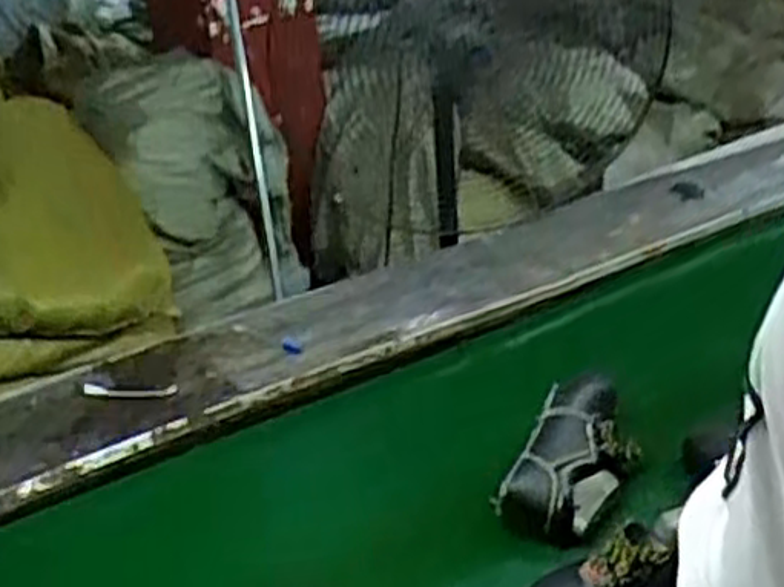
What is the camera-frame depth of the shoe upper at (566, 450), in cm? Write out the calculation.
Opposite edges: (610, 379), (524, 537)
Physical size parallel to the image plane ≈ 21.5 cm
Size in pixels = √((610 - 524)² + (537 - 379)²) = 180 px
Focal length ≈ 1060 px
Depth = focal length · physical size / size in pixels = 1060 · 21.5 / 180 = 126.6 cm
